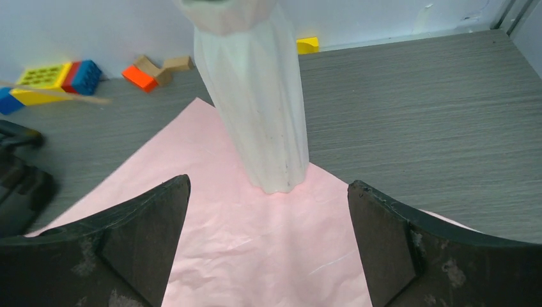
The approach-axis offset between the TCP and the white vase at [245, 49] is 79 millimetres.
The horizontal offset in the image from the tool tip to the white vase is 14 millimetres left.
